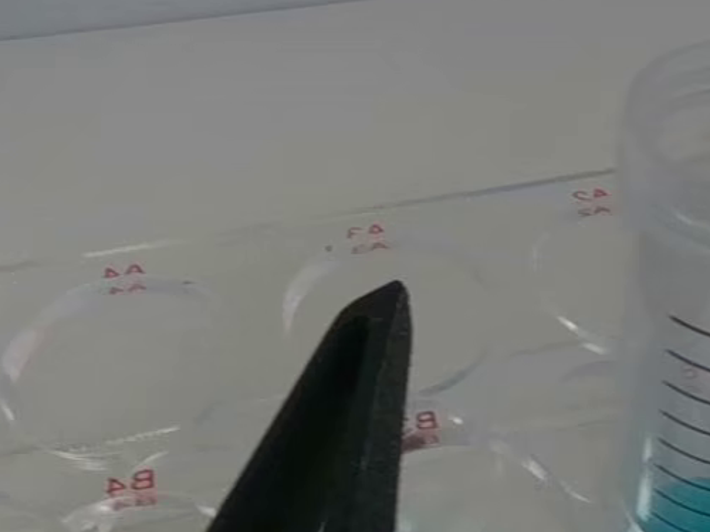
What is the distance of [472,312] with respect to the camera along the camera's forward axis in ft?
0.756

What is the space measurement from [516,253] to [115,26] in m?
0.161

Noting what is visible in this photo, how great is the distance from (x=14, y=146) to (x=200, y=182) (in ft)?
0.187

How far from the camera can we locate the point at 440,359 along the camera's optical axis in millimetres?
221

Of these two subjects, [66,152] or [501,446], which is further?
[66,152]

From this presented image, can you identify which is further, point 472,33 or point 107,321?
point 472,33

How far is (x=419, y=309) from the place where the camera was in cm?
23.2

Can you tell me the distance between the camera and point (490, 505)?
7.54 inches

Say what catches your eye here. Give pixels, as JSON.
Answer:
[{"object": "clear rack", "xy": [74, 410]}]

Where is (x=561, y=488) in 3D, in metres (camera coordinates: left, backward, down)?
(-0.045, -0.193, 0.049)

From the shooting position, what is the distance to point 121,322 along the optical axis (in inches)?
9.50

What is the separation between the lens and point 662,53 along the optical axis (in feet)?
0.977

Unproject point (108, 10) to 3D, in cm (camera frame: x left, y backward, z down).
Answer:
(7.5, -32.1, -8.0)

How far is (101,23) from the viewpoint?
0.324m

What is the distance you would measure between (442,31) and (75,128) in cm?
11.8

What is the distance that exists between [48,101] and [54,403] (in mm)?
114

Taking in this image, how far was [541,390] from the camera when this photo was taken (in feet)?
0.696

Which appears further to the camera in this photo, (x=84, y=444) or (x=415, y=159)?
(x=415, y=159)
